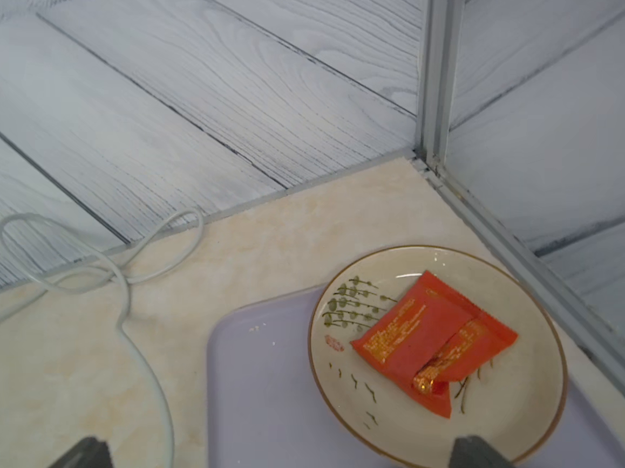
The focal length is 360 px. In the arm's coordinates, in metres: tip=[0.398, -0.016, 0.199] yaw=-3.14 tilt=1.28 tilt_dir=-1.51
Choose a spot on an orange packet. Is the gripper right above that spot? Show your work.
Orange packet: at (440, 359)
Spot straight below the gripper: below the image
Offset right in the image ≈ 0.080 m
Offset up in the image ≈ 0.094 m
Image right, in the arm's axes = (cos(yaw), sin(yaw)) = (cos(-3.14), sin(-3.14)) = (-1.000, -0.002)
Image up, in the arm's axes = (-sin(yaw), cos(yaw)) = (0.002, -1.000)
Move = offset right · image right + offset up · image up = 0.080 · (-1.000, -0.002) + 0.094 · (0.002, -1.000) = (-0.080, -0.094) m
Target = tip + move = (0.398, -0.016) + (-0.080, -0.094) = (0.318, -0.110) m
Distance to move = √((-0.080)² + (-0.094)²) = 0.123 m
Lined up (within 0.02 m)? 0.123 ≥ 0.02, so no
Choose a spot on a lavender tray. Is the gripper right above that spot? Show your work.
Lavender tray: at (272, 422)
Spot straight below the gripper: below the image
Offset right in the image ≈ -0.047 m
Offset up in the image ≈ 0.071 m
Image right, in the arm's axes = (cos(yaw), sin(yaw)) = (cos(-3.14), sin(-3.14)) = (-1.000, -0.002)
Image up, in the arm's axes = (-sin(yaw), cos(yaw)) = (0.002, -1.000)
Move = offset right · image right + offset up · image up = -0.047 · (-1.000, -0.002) + 0.071 · (0.002, -1.000) = (0.047, -0.071) m
Target = tip + move = (0.398, -0.016) + (0.047, -0.071) = (0.445, -0.087) m
Distance to move = √(0.047² + (-0.071)²) = 0.085 m
Lined up (within 0.02 m)? 0.085 ≥ 0.02, so no
